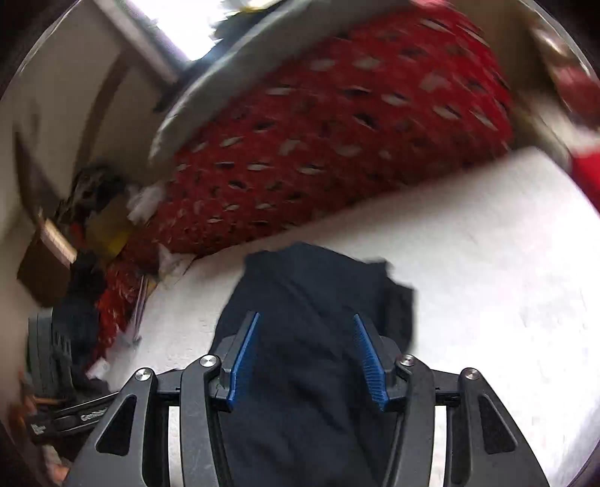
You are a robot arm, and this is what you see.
The image puts the surface at [250, 160] at a depth of three hundred ninety-four millimetres.
The image puts the surface at [260, 74] at a depth of two hundred eighty millimetres.
The image puts the surface at [104, 253] at a depth of seven hundred thirty-one millimetres.
The image puts the surface at [204, 259] at a depth of five hundred eighty millimetres.
